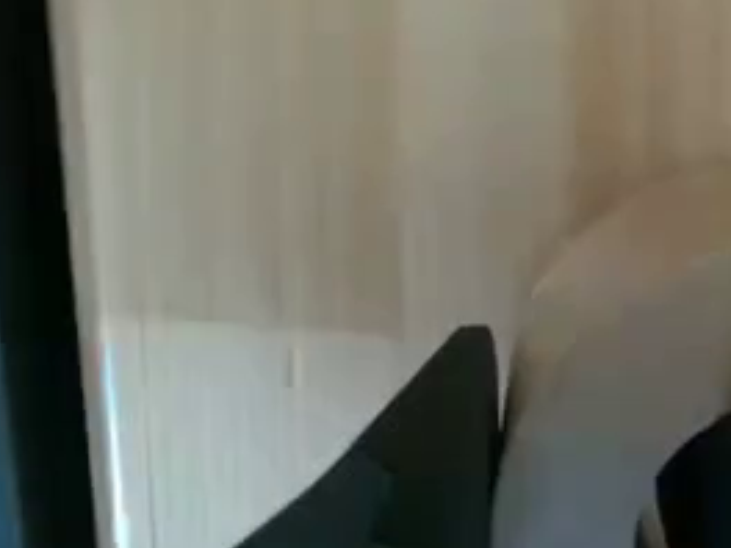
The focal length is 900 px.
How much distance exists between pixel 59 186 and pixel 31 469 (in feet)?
0.132

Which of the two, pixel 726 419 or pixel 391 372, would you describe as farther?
pixel 391 372

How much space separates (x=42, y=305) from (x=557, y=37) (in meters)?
0.077

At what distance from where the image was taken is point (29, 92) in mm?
117

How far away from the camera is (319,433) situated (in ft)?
0.376

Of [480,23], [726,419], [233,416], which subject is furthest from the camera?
[233,416]

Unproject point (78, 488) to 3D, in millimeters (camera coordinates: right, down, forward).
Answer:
(-40, 30, 135)

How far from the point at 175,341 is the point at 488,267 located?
4.2 centimetres

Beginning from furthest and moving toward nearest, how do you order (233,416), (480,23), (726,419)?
(233,416), (480,23), (726,419)

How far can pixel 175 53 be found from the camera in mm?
107

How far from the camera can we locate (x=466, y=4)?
0.315 feet

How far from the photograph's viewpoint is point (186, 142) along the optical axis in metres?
0.110

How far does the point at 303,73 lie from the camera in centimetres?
10.4

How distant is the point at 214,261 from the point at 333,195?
0.018 meters

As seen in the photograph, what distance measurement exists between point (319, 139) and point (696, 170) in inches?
1.69

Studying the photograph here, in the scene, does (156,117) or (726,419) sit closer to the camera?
(726,419)

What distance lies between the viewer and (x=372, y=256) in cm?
10.6

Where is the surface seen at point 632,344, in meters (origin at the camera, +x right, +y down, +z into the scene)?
(0.022, 0.006, 0.073)

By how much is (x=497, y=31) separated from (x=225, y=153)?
0.117 ft

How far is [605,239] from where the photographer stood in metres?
0.087

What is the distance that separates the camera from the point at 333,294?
0.109 m

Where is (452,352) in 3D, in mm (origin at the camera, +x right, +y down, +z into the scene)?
(10, 8, 95)

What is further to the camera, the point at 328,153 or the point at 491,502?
the point at 328,153
